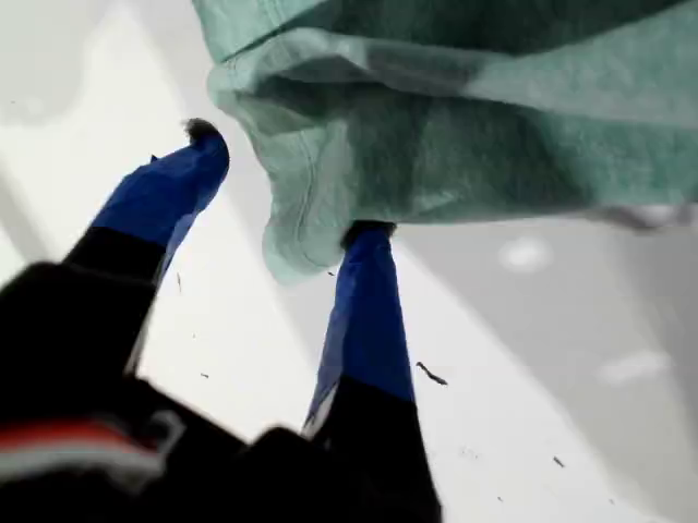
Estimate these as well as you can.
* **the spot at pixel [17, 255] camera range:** 27 cm
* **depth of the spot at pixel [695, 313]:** 12 cm
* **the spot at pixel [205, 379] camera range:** 25 cm
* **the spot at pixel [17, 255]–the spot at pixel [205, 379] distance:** 12 cm
